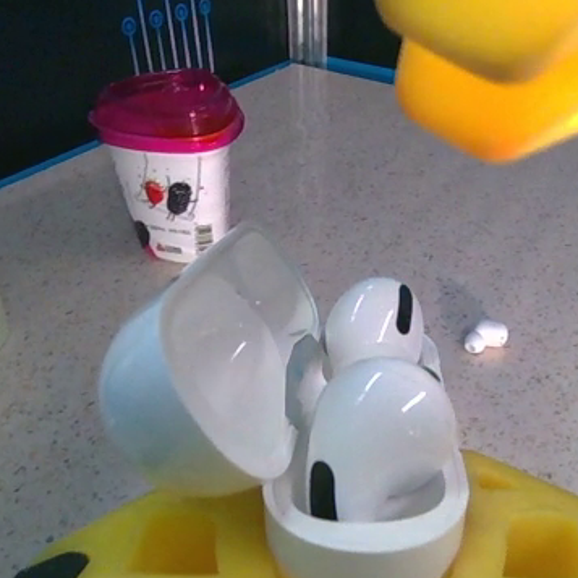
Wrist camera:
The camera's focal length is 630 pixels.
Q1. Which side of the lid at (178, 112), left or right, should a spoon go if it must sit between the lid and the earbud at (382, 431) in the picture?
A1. right

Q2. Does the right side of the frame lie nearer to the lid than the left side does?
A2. no

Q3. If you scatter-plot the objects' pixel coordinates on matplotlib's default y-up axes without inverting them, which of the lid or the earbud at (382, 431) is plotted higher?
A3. the earbud

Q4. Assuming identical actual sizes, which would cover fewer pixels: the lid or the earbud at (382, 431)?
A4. the lid

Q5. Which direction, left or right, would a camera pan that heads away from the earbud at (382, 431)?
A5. left

